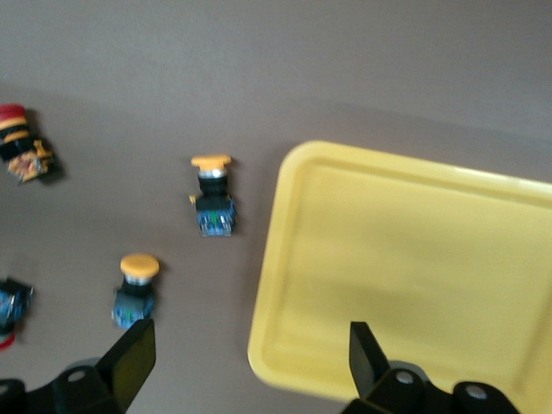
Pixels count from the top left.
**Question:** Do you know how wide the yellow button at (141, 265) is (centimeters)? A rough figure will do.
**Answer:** 4 centimetres

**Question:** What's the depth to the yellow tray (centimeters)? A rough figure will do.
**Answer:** 35 centimetres

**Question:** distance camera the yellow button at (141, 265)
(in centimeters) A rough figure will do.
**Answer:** 36 centimetres

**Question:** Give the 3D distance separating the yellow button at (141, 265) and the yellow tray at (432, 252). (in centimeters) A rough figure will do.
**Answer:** 31 centimetres

